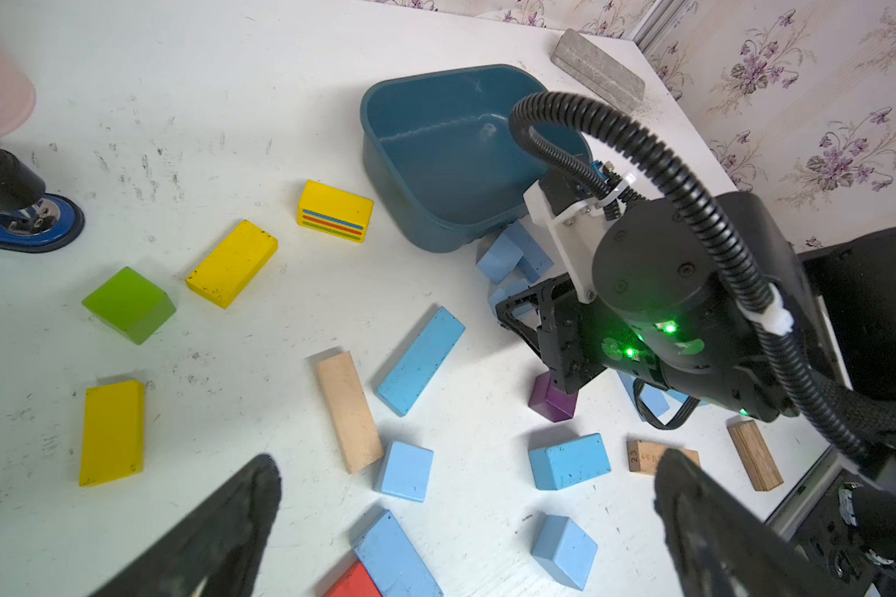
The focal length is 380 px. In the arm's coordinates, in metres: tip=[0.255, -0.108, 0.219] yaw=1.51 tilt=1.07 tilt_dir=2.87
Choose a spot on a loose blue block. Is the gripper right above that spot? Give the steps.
Loose blue block: at (405, 471)
Where the gripper would land: (361, 495)
Error right in the picture ≈ 0.023 m
Error up in the picture ≈ 0.012 m
Picture right, in the arm's axes = (cos(yaw), sin(yaw)) = (cos(1.51), sin(1.51)) = (0.061, 0.998)
Picture up, in the arm's axes = (-sin(yaw), cos(yaw)) = (-0.998, 0.061)
Move = error right · picture right + error up · picture up = 0.023 · (0.061, 0.998) + 0.012 · (-0.998, 0.061) = (-0.011, 0.024) m
Goal = tip + move = (0.255, -0.108) + (-0.011, 0.024) = (0.244, -0.084) m
Length of the move = √((-0.011)² + 0.024²) = 0.026 m
Lined up (within 0.02 m)? 0.026 ≥ 0.02, so no
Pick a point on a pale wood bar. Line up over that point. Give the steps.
Pale wood bar: at (349, 412)
Where the gripper would land: (361, 495)
Error right in the picture ≈ -0.018 m
Error up in the picture ≈ 0.048 m
Picture right, in the arm's axes = (cos(yaw), sin(yaw)) = (cos(1.51), sin(1.51)) = (0.061, 0.998)
Picture up, in the arm's axes = (-sin(yaw), cos(yaw)) = (-0.998, 0.061)
Move = error right · picture right + error up · picture up = -0.018 · (0.061, 0.998) + 0.048 · (-0.998, 0.061) = (-0.049, -0.015) m
Goal = tip + move = (0.255, -0.108) + (-0.049, -0.015) = (0.206, -0.123) m
Length of the move = √((-0.049)² + (-0.015)²) = 0.051 m
Lined up to begin with (within 0.02 m)? 0.051 ≥ 0.02, so no
